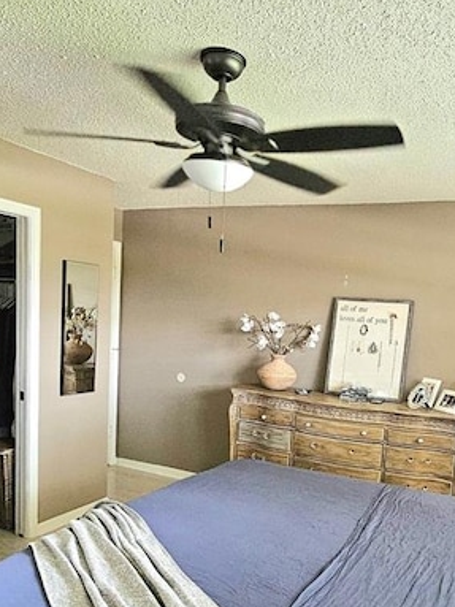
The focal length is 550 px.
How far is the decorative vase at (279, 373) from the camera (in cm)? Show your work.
Edge pixels: (256, 373), (296, 373)
Real size ~ 32.7 cm
Apparent size = 296 - 256 = 40 px
Depth = focal length * real size / apparent size = 550 * 32.7 / 40 = 449.6 cm
